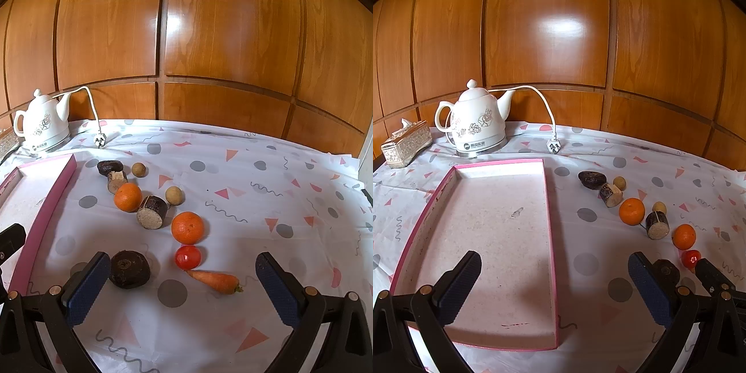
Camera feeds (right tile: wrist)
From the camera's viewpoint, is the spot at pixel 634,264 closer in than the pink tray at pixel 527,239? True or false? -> True.
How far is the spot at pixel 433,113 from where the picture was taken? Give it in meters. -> Around 0.540 meters.
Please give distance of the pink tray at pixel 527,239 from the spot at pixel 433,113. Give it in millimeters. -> Around 686 millimeters.
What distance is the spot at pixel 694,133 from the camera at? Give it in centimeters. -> Around 43.4 centimeters.
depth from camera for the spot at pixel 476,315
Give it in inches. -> Around 5.0 inches.
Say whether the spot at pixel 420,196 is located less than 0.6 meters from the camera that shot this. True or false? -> True.
